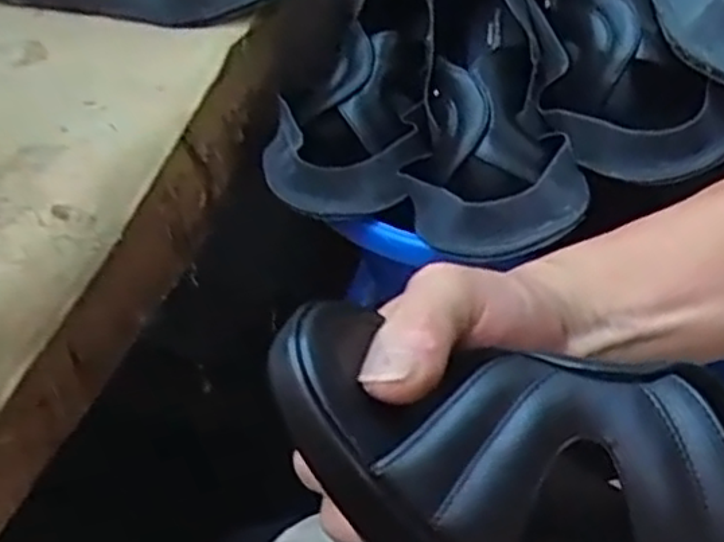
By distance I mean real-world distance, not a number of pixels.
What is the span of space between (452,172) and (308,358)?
22.9cm

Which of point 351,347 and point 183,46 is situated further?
point 183,46

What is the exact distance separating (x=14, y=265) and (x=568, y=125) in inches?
10.92

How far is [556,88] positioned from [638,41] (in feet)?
0.160

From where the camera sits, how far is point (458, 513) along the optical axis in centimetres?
23.0

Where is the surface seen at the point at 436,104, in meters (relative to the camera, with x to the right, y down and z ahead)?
(0.044, -0.094, 0.501)

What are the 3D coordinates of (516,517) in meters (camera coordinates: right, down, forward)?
(0.044, 0.070, 0.232)

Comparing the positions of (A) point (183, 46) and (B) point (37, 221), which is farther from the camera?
(A) point (183, 46)

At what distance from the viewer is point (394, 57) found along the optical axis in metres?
0.516

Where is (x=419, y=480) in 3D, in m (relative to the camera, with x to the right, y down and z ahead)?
(0.016, 0.058, 0.230)

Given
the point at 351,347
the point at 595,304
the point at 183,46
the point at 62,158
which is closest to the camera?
the point at 351,347

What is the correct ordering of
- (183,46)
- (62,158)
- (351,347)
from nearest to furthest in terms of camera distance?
(351,347) → (62,158) → (183,46)

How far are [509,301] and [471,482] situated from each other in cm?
8.5

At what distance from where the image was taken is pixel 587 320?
0.329m

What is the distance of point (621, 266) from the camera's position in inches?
13.25

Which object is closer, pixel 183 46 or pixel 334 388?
pixel 334 388

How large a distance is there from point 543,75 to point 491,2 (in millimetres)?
93

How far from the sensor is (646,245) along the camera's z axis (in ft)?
1.118

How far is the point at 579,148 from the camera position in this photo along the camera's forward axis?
17.92 inches

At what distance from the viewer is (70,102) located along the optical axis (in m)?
0.441

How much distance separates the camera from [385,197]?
48.5 cm

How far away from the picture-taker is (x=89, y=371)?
0.391 metres

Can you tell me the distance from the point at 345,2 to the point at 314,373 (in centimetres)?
53.6
